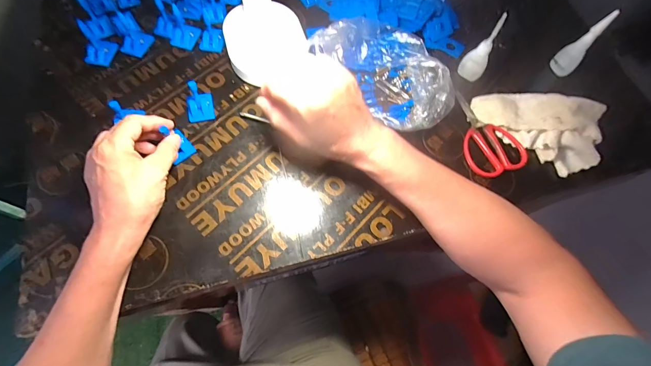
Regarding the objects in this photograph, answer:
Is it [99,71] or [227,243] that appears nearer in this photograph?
[227,243]

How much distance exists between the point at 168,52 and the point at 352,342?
24.61 inches

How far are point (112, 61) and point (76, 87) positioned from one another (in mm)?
64

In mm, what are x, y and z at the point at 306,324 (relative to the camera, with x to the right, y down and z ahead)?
(-35, 258, 573)

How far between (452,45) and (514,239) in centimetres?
34.7

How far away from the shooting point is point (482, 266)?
358mm

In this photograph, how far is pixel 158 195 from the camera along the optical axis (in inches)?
13.81

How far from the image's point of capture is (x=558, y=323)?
316 millimetres

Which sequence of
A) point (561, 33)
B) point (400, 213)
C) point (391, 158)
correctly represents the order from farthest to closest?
point (561, 33)
point (400, 213)
point (391, 158)

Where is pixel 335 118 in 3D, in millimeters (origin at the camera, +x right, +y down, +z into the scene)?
(11, -70, 346)

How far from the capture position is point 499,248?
0.346 meters

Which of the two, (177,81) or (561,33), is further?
(561,33)

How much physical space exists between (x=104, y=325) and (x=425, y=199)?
0.359 meters

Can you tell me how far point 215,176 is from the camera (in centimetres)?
41.7

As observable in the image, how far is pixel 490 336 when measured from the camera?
2.177ft

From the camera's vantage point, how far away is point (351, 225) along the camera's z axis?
1.334 ft

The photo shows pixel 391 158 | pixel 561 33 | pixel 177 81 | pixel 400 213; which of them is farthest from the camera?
pixel 561 33

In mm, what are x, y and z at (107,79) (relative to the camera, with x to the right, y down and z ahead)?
(-323, -154, 467)

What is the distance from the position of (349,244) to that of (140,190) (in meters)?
0.245

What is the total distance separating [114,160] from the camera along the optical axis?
330mm

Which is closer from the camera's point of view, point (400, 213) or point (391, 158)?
point (391, 158)

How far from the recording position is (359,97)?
0.371 metres

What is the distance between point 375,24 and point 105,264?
0.499 m
